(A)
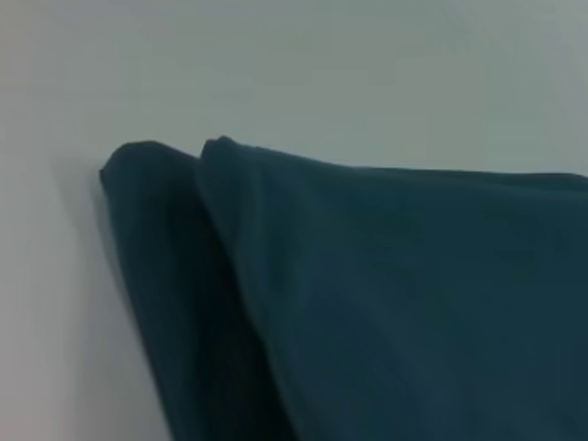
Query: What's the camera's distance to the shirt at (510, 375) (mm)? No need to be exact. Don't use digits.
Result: three hundred twelve millimetres
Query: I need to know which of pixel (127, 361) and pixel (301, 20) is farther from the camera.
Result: pixel (301, 20)
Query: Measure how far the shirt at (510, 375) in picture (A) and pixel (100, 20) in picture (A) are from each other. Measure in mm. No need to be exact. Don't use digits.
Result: one hundred eighty-seven millimetres
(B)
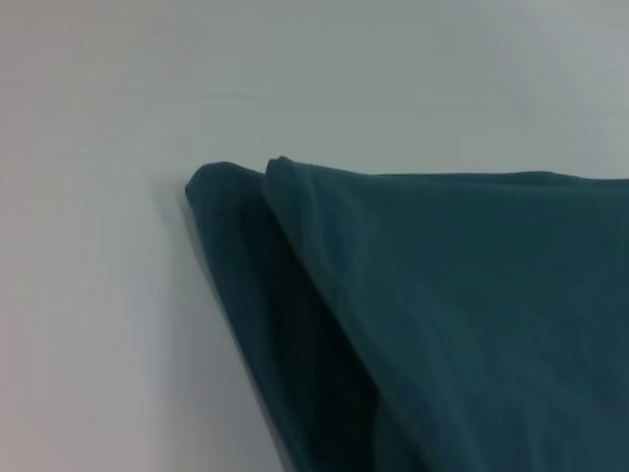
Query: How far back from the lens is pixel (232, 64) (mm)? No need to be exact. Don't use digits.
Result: three hundred ninety-two millimetres
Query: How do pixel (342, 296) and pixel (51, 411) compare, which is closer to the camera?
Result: pixel (51, 411)
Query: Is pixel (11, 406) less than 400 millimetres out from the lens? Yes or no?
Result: yes
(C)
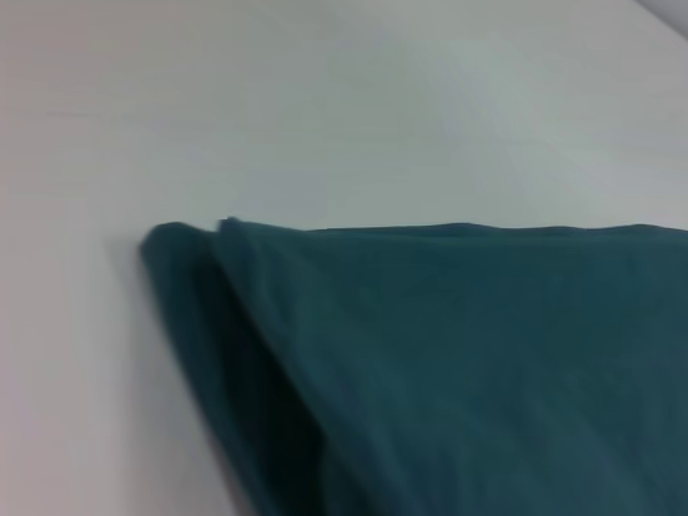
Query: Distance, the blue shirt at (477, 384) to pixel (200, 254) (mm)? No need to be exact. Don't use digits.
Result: one hundred twenty-three millimetres
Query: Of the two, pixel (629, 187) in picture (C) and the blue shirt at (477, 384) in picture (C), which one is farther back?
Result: pixel (629, 187) in picture (C)
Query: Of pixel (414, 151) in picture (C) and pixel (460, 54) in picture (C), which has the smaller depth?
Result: pixel (414, 151) in picture (C)
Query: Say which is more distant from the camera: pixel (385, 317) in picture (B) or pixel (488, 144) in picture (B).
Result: pixel (488, 144) in picture (B)
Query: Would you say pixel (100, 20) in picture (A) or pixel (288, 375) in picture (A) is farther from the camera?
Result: pixel (100, 20) in picture (A)
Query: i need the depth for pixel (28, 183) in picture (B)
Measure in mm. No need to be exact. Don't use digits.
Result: two hundred ninety-three millimetres
